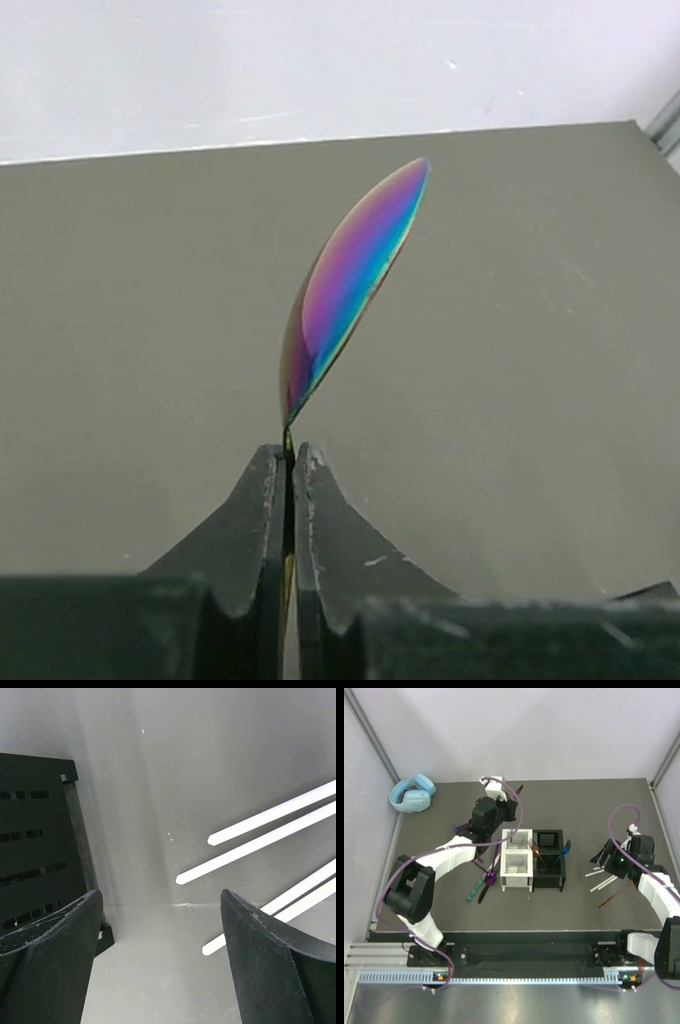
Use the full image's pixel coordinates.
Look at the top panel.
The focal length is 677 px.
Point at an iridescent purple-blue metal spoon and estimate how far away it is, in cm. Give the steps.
Location: (351, 280)
Edge pixels: (309, 273), (365, 306)
Span in the image = sqrt((365 - 309)**2 + (306 - 273)**2) = 65 px
Actual span ~ 1.2 cm
Depth = focal length * actual span / span in the image = 677 * 1.2 / 65 = 12.5 cm
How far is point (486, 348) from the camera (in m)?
0.47
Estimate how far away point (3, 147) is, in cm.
42.4
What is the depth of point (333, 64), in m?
0.47
